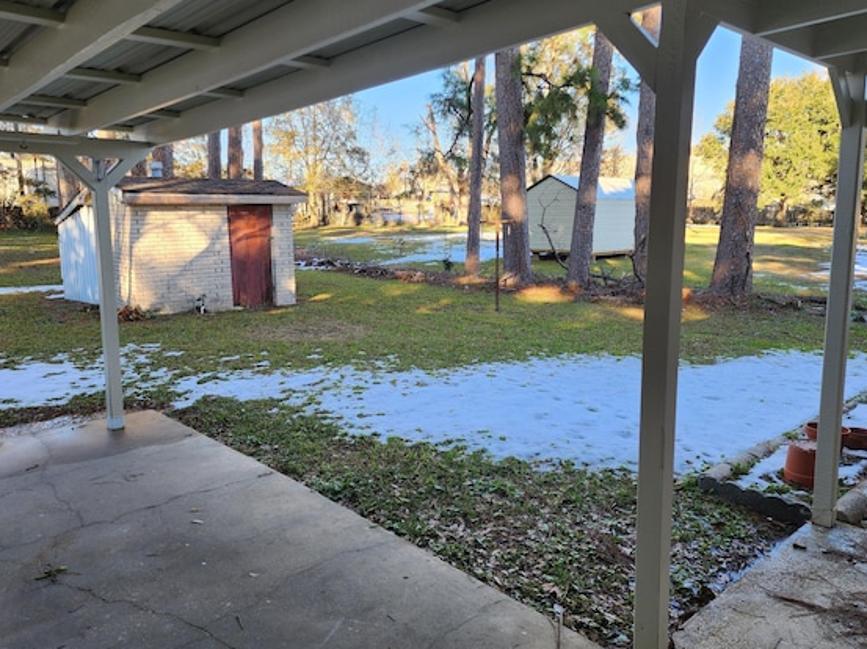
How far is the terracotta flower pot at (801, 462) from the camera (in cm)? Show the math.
Opposite edges: (801, 439), (797, 487)
Physical size ~ 32.1 cm
Size in the image = sqrt((801 - 797)**2 + (487 - 439)**2) = 48 px
Focal length ~ 610 px
Distance = focal length * physical size / size in the image = 610 * 32.1 / 48 = 407.9 cm
